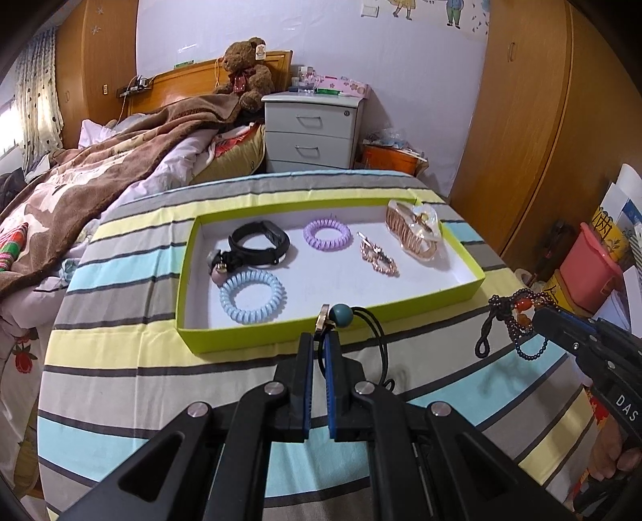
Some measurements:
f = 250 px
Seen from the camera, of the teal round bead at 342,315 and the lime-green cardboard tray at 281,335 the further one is the lime-green cardboard tray.
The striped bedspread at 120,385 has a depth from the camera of 13.2 cm.
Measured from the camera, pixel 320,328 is 11.9 cm away.
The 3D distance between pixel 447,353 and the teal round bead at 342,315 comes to 12.5 cm.
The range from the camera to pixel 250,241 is 26.7 cm.
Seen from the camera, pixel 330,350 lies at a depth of 10.0 cm.
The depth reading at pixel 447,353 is 18.4 cm.
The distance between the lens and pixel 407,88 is 107.1 cm.
